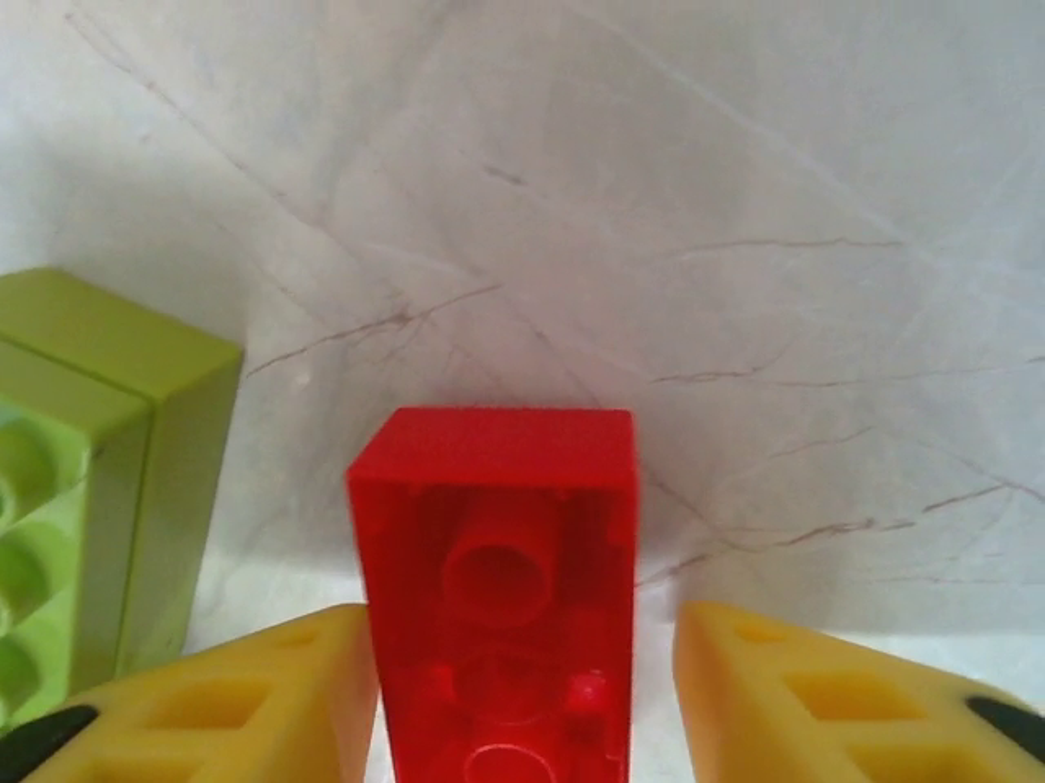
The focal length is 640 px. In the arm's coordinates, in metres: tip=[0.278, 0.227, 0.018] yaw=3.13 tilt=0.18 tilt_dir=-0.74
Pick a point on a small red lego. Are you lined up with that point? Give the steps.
Small red lego: pixel (498, 571)
Where the gripper would land: (525, 635)
Error right in the image ≈ -0.001 m
Error up in the image ≈ 0.021 m
Image right, in the arm's axes = (cos(yaw), sin(yaw)) = (cos(3.13), sin(3.13)) = (-1.000, 0.012)
Image up, in the arm's axes = (-sin(yaw), cos(yaw)) = (-0.012, -1.000)
Move = error right × image right + error up × image up = -0.001 × (-1.000, 0.012) + 0.021 × (-0.012, -1.000) = (0.001, -0.021) m
Goal = tip + move = (0.278, 0.227) + (0.001, -0.021) = (0.279, 0.206) m
Length of the move = √(0.001² + (-0.021)²) = 0.021 m
Lined up (within 0.02 m)? 0.021 ≥ 0.02, so no
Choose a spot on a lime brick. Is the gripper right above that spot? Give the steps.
Lime brick: pixel (82, 490)
Where the gripper would land: (525, 635)
Error right in the image ≈ -0.044 m
Error up in the image ≈ 0.032 m
Image right, in the arm's axes = (cos(yaw), sin(yaw)) = (cos(3.13), sin(3.13)) = (-1.000, 0.012)
Image up, in the arm's axes = (-sin(yaw), cos(yaw)) = (-0.012, -1.000)
Move = error right × image right + error up × image up = -0.044 × (-1.000, 0.012) + 0.032 × (-0.012, -1.000) = (0.044, -0.033) m
Goal = tip + move = (0.278, 0.227) + (0.044, -0.033) = (0.322, 0.194) m
Length of the move = √(0.044² + (-0.033)²) = 0.055 m
Lined up (within 0.02 m)? 0.055 ≥ 0.02, so no
